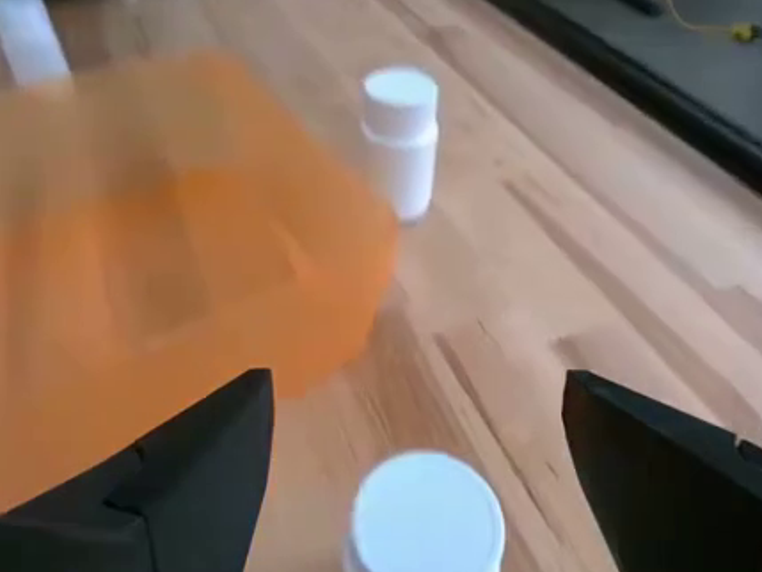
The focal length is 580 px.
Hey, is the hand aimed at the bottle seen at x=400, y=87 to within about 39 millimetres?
no

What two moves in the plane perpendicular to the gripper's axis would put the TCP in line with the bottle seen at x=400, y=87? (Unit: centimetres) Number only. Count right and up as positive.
0.1, 5.1

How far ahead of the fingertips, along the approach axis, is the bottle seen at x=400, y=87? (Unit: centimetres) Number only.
19.2

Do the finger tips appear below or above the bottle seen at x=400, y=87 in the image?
below

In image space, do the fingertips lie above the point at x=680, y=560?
yes

